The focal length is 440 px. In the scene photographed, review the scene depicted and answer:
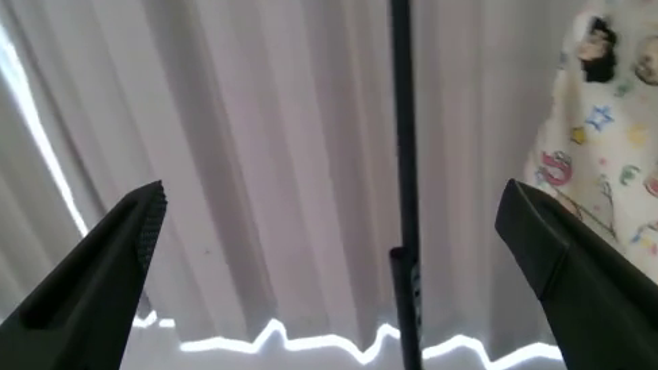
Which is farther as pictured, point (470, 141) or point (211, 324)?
point (211, 324)

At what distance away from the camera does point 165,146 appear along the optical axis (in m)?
1.084

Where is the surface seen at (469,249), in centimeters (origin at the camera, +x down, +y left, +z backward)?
(16.5, -35.6, -115.8)

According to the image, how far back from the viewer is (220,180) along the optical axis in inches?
44.06

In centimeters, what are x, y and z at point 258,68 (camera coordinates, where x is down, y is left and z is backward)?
(-25.3, 15.6, -95.8)

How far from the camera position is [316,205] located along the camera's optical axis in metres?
1.134

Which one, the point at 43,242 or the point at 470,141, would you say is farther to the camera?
the point at 43,242

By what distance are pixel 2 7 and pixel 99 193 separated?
1.680ft

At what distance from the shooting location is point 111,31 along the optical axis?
3.130 feet

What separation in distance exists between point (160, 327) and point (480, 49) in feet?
4.294

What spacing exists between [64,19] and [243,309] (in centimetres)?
91.7

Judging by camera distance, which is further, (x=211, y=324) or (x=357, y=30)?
(x=211, y=324)

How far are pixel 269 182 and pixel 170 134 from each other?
270mm

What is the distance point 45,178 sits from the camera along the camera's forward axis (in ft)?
4.090

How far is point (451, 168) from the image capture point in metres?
1.040

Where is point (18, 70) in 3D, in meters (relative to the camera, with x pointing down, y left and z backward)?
(-0.294, 0.798, -1.078)

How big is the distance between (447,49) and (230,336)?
105.6 centimetres

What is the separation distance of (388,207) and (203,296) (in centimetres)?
62.8

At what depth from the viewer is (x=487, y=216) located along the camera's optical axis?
1.079 metres

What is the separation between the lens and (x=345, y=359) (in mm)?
1292

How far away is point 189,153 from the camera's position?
1.087 metres
